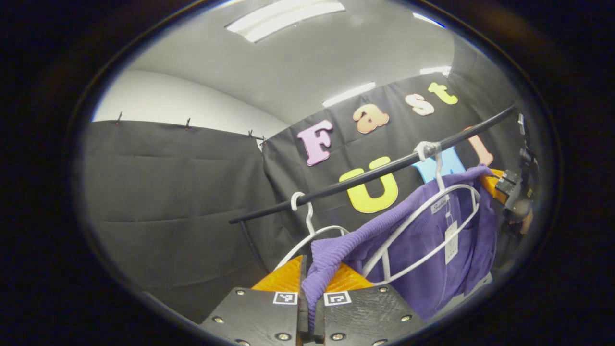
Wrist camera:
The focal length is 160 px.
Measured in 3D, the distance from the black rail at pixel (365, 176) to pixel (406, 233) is thirteen centimetres.
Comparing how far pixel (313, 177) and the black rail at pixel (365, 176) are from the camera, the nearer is the black rail at pixel (365, 176).
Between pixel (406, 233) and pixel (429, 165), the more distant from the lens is pixel (429, 165).
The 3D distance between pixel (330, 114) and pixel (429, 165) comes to eighty centimetres.
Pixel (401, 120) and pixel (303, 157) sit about seventy-seven centimetres from each other.
